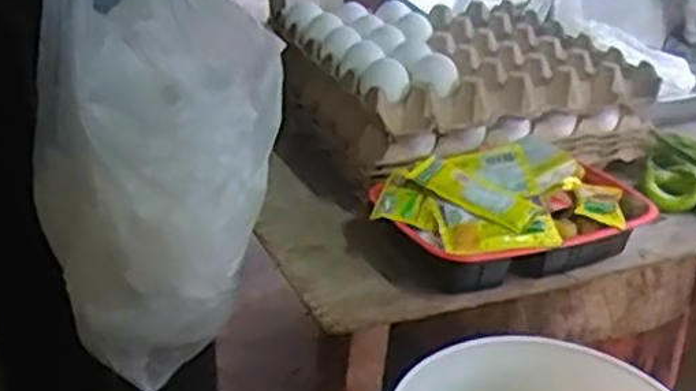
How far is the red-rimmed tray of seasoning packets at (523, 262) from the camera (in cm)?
69.0
